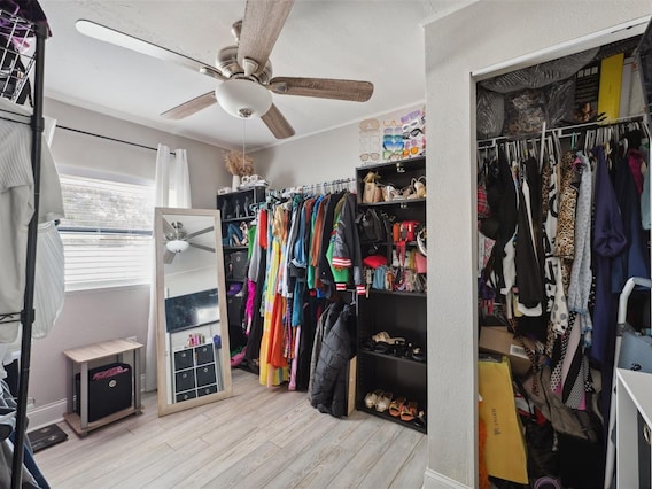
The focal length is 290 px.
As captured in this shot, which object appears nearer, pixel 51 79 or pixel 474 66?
pixel 474 66

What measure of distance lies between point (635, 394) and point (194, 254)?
2.78m

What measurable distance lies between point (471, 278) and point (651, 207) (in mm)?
705

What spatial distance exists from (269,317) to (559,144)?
2.44 meters

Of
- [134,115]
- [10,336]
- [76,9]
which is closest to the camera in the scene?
[10,336]

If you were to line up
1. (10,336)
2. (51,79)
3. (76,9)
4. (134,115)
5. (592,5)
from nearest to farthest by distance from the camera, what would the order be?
(10,336) < (592,5) < (76,9) < (51,79) < (134,115)

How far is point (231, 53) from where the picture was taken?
134cm

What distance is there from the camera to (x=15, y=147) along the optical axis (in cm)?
74

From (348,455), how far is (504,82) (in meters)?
2.34

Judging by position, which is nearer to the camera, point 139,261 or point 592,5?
point 592,5

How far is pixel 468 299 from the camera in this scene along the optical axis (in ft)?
4.56

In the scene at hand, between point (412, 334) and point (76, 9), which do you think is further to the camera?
point (412, 334)

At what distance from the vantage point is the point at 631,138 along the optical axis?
145cm

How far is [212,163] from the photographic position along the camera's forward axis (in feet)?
10.8

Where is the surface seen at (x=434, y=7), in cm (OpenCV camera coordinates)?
(52, -115, 141)

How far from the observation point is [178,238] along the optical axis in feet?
8.51

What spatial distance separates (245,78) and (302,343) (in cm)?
205

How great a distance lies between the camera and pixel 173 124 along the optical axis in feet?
9.15

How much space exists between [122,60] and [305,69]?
1160 mm

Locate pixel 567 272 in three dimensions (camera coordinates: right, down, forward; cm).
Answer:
(123, 14, 149)

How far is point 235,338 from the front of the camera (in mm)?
3224

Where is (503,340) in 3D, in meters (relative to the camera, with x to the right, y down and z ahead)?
(1.03, 0.56, 1.71)

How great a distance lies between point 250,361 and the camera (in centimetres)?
288
